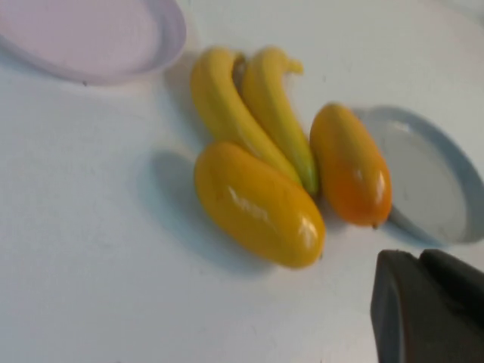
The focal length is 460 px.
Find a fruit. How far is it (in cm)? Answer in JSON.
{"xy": [268, 213], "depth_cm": 31.5}
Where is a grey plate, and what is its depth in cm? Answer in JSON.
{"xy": [437, 185], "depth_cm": 50.9}
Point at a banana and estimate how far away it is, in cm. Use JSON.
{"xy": [262, 94], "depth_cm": 41.3}
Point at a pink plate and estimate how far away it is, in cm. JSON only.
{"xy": [100, 41], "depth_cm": 39.6}
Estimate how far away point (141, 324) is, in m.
0.283
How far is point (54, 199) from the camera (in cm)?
30.1
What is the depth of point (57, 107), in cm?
34.2
